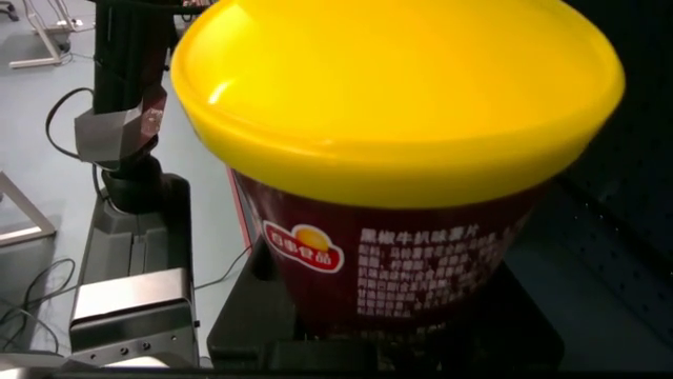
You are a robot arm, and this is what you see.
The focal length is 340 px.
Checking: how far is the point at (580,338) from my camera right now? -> around 33.0 cm
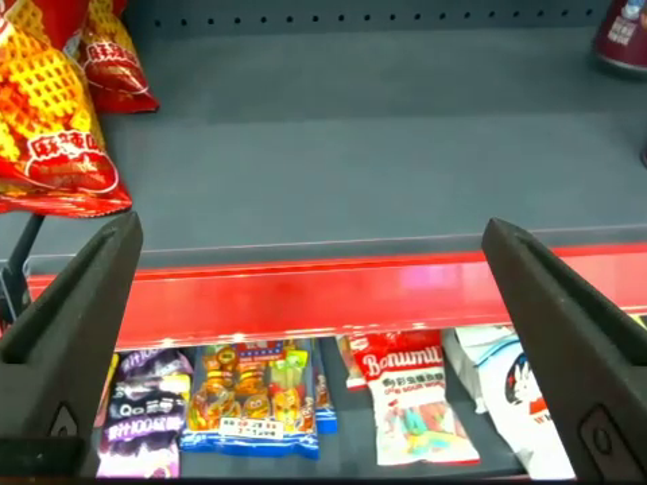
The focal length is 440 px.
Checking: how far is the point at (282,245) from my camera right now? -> around 21.4 cm
